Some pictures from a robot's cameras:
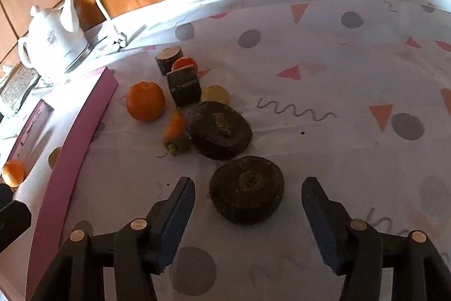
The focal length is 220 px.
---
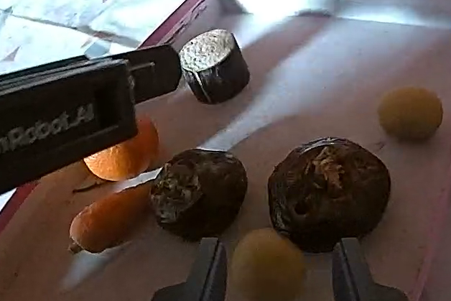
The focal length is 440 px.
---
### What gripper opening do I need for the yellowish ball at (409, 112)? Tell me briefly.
About 2.9 cm.

